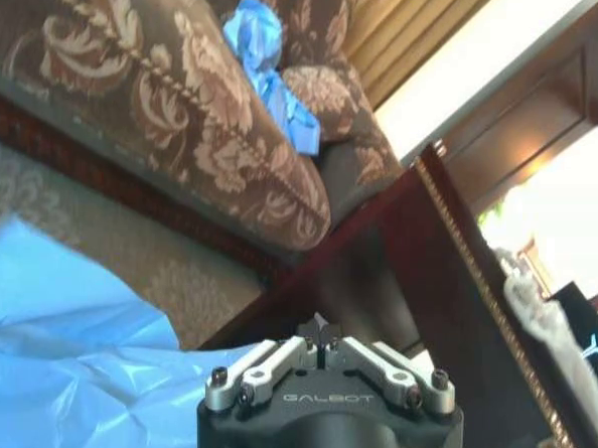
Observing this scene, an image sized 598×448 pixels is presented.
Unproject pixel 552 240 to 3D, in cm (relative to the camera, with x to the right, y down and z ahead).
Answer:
(204.3, 9.7, 260.2)

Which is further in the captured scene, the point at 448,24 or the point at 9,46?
the point at 448,24

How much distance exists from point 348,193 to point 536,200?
7.527ft

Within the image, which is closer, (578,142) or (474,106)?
(474,106)

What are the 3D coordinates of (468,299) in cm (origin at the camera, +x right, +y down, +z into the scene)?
(30.2, 10.1, 57.8)

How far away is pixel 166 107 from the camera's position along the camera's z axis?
72.2 cm

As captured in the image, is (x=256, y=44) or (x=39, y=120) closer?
(x=39, y=120)

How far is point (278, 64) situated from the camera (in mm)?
1445

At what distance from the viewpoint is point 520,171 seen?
271.3 cm

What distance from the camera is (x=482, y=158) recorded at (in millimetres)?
2480

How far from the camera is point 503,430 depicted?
1.647ft

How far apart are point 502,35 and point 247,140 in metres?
2.237

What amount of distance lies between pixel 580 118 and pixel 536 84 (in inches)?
26.49

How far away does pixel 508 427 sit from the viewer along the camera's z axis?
500 millimetres

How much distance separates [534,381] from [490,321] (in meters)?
0.086

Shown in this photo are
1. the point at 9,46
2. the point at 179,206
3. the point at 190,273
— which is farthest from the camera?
the point at 190,273

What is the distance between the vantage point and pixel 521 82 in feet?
7.100

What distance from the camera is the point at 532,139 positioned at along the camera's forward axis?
252.6cm

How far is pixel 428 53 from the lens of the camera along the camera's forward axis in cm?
277.2

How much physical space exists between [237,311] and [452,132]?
1.784m

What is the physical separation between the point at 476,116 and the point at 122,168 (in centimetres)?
221.3

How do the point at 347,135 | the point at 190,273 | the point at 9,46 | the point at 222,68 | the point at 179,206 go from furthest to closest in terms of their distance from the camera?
the point at 347,135, the point at 190,273, the point at 179,206, the point at 222,68, the point at 9,46

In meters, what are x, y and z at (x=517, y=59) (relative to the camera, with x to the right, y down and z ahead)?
(1.436, -0.808, 2.118)
